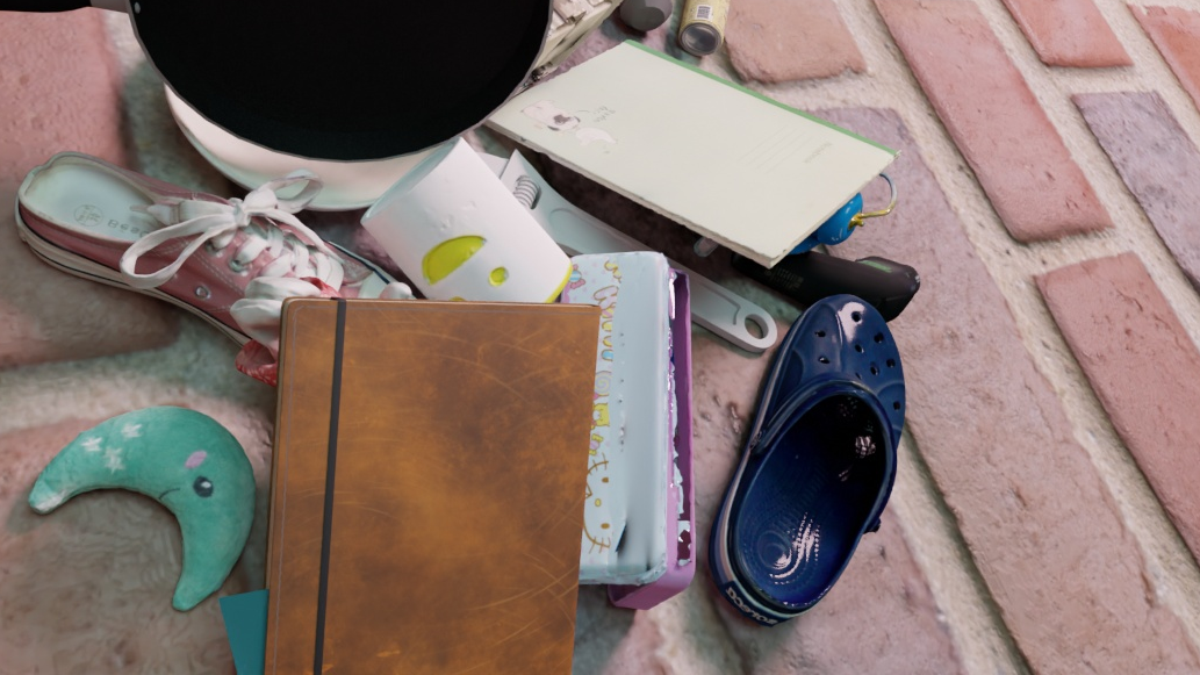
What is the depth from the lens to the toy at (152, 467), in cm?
54.4
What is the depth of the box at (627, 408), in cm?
64.7
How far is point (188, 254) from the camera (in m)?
0.551
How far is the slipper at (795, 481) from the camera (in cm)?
70.6
